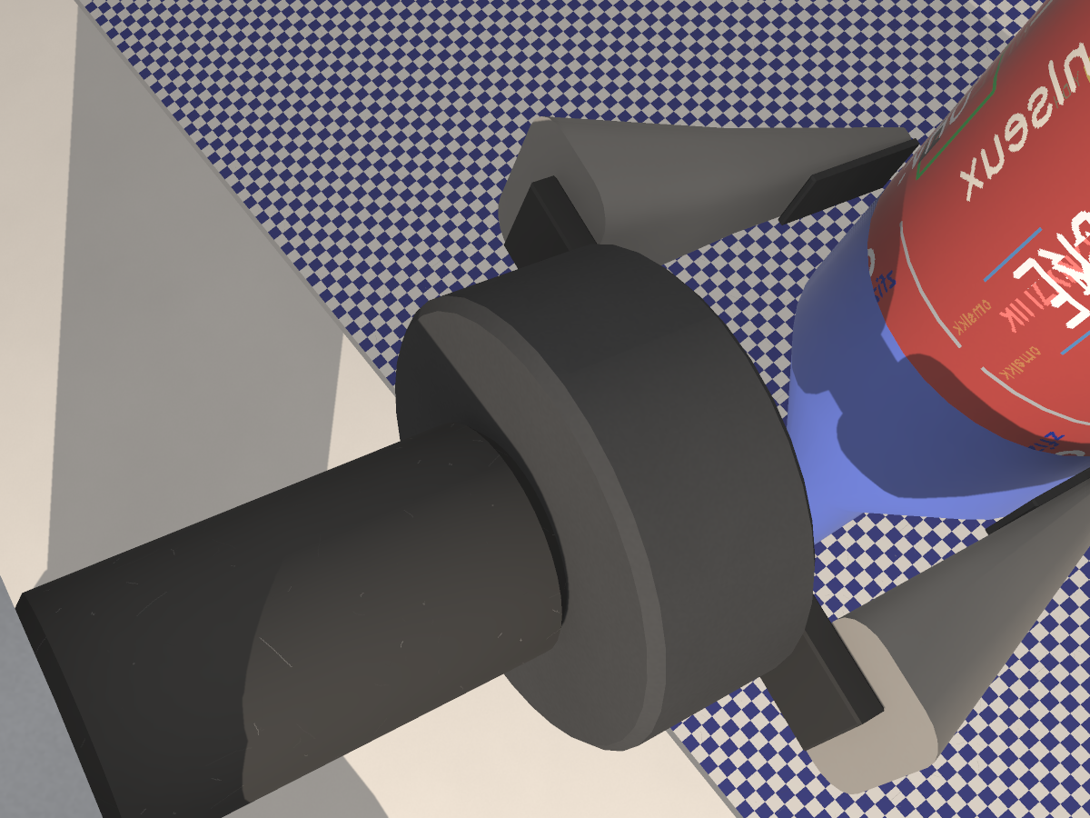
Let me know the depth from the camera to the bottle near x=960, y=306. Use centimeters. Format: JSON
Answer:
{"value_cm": 24.6}
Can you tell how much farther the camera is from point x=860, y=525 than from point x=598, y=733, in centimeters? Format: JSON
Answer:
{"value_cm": 103.9}
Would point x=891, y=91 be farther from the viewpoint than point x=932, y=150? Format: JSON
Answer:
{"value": true}
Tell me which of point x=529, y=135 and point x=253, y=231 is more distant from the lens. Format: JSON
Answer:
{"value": "point x=253, y=231"}
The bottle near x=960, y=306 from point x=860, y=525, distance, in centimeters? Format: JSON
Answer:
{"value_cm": 104.6}
